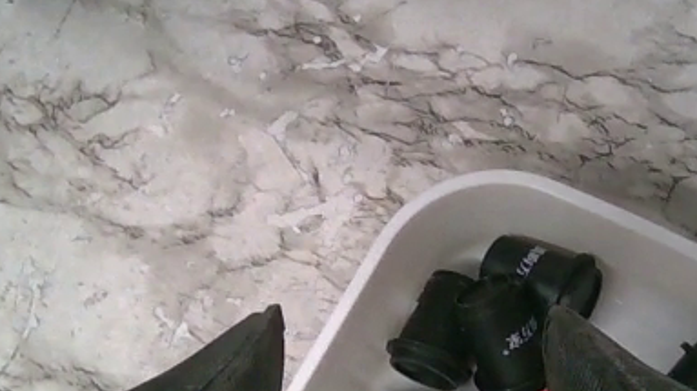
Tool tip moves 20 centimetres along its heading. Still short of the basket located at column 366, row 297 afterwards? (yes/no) no
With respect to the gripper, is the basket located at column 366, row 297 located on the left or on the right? left
